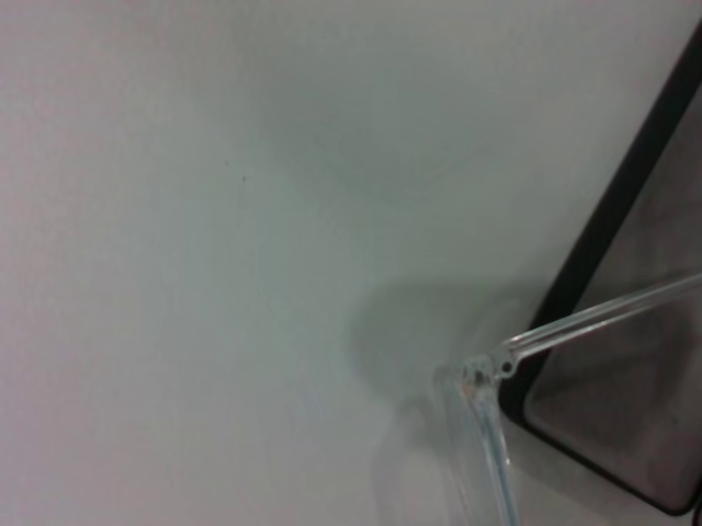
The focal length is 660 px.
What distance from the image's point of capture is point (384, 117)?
0.651 feet

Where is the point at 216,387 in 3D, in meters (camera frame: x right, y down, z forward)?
(-0.040, 0.035, 0.190)

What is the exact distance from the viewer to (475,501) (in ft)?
0.701

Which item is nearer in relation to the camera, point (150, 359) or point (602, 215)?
point (150, 359)

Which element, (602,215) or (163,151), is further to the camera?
(602,215)

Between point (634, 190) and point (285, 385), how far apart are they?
5.09 inches

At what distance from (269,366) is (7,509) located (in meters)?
0.077

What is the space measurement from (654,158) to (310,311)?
4.88 inches

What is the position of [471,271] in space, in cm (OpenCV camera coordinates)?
(3.6, 0.2, 20.9)

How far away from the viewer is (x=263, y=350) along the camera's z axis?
193mm

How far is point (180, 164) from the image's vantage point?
18.4cm

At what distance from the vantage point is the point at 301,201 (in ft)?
0.634

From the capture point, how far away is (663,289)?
22.0 centimetres

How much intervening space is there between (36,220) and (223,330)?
0.056 meters

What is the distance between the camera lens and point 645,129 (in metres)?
0.222

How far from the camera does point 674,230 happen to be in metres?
0.221

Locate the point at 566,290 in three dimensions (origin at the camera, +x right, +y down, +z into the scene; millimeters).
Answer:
(67, 8, 216)

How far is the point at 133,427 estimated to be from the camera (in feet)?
0.605

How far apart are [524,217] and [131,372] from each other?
127 millimetres

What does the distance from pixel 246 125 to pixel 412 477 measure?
11.8 cm
